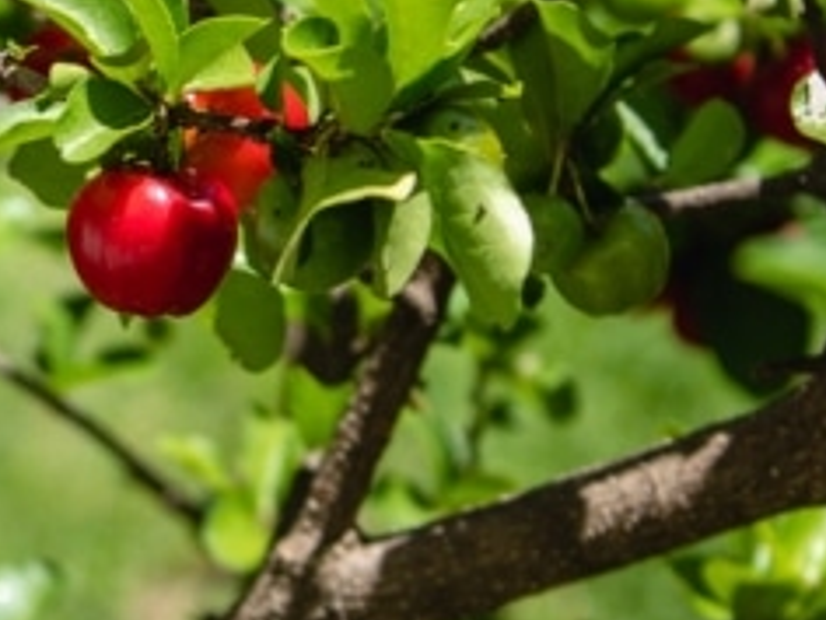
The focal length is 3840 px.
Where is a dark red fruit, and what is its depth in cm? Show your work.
Location: (152, 239)
Edge pixels: (68, 239), (236, 239)
Apparent span = 236 − 68 = 168 px
Real span ≈ 2.1 cm
Distance from the camera = focal length × real span ÷ apparent span = 3840 × 2.1 ÷ 168 = 48.0 cm
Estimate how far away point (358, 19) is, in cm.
46.6
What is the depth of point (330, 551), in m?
0.55
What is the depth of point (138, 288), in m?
0.47
